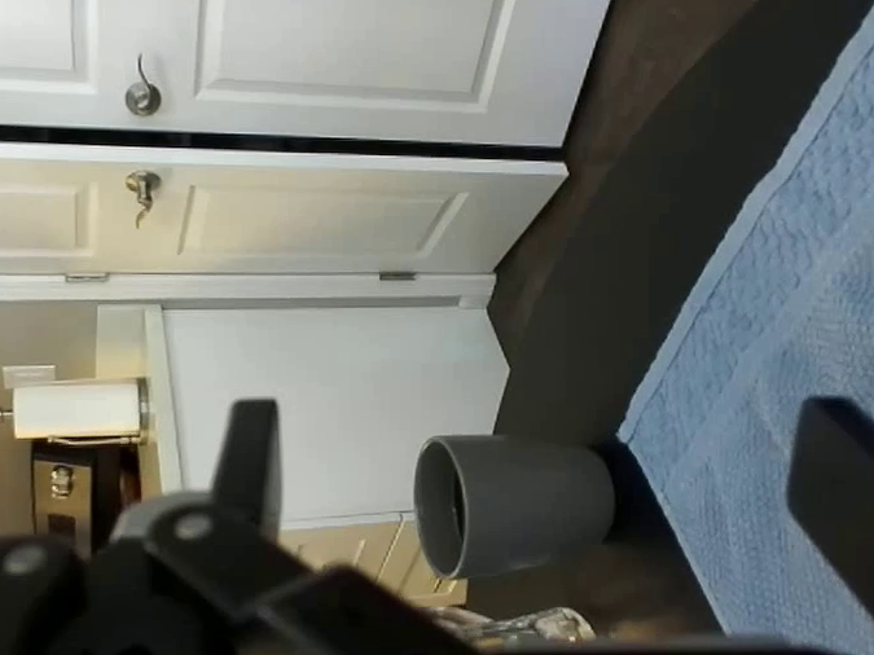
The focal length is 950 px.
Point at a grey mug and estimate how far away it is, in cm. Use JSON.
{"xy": [535, 504], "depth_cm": 57.7}
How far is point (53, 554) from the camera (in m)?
0.109
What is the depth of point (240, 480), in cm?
13.0
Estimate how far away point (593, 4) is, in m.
1.943
